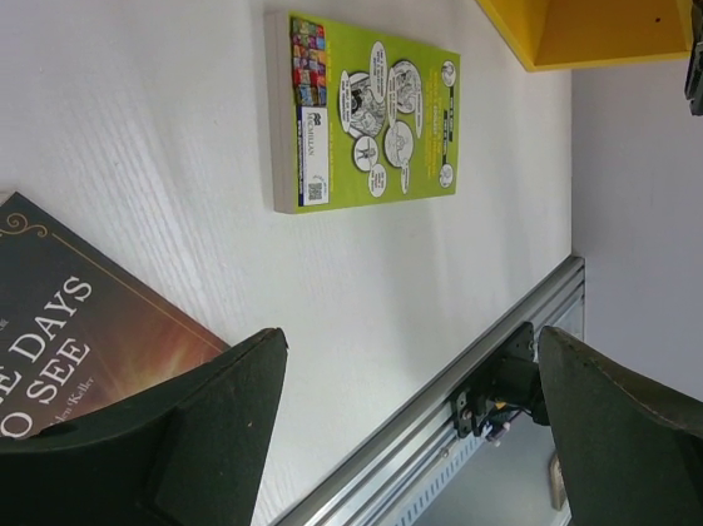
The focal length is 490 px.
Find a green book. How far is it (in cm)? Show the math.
Location: (364, 100)
Edges: (362, 28), (369, 205)
Size in the image = sqrt((369 - 362)**2 + (205 - 28)**2) = 177 px
Physical size ~ 13.0 cm
Distance = focal length * physical size / size in the image = 490 * 13.0 / 177 = 36.0 cm
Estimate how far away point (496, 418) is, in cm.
68.9
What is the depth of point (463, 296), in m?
0.57
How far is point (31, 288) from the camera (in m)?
0.24
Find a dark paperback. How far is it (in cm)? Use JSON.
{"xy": [90, 338], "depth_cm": 26.2}
